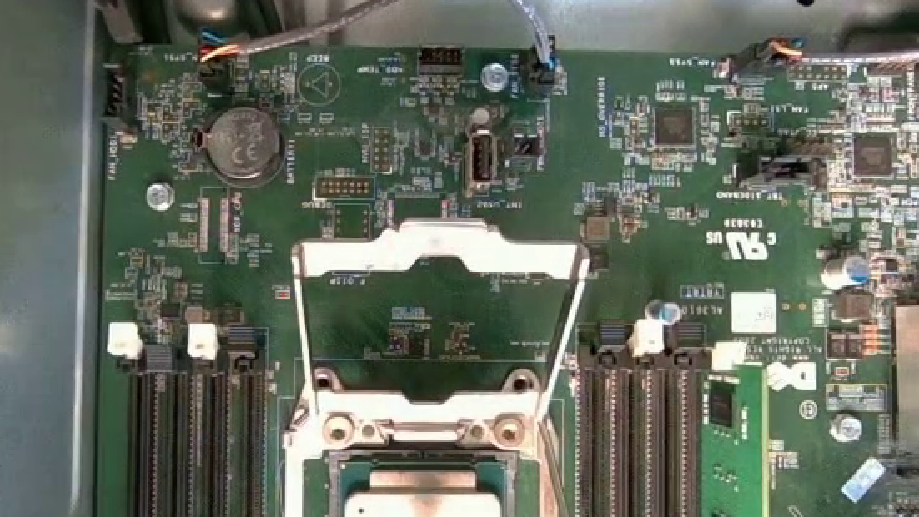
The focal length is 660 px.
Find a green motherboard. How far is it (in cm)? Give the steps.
Location: (734, 205)
Edge pixels: (100, 372), (909, 372)
Apparent size = 909 − 100 = 809 px
Actual size ≈ 22.7 cm
Depth = focal length × actual size ÷ apparent size = 660 × 22.7 ÷ 809 = 18.5 cm
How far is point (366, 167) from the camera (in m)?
0.187
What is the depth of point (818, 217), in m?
0.188
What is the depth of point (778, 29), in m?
0.205
